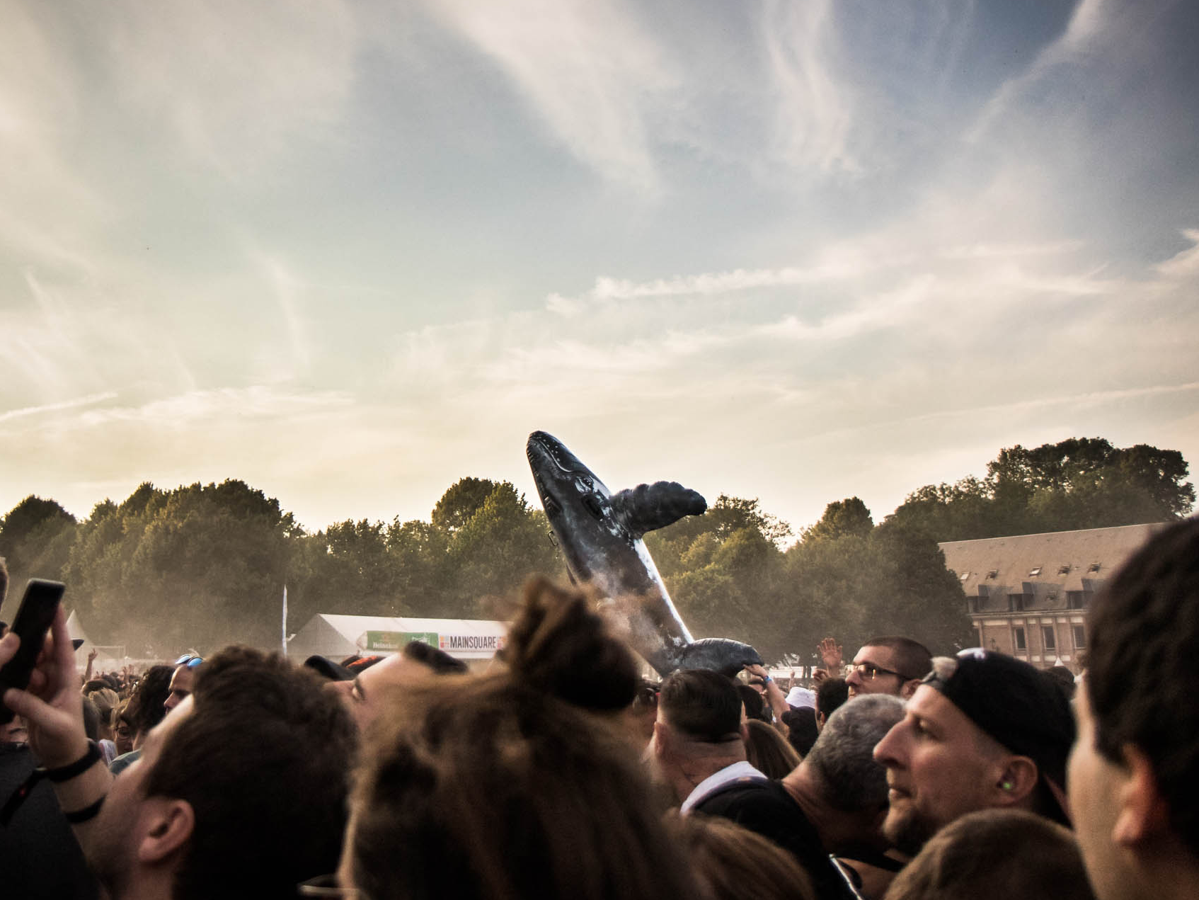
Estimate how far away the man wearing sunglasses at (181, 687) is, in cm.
600.4
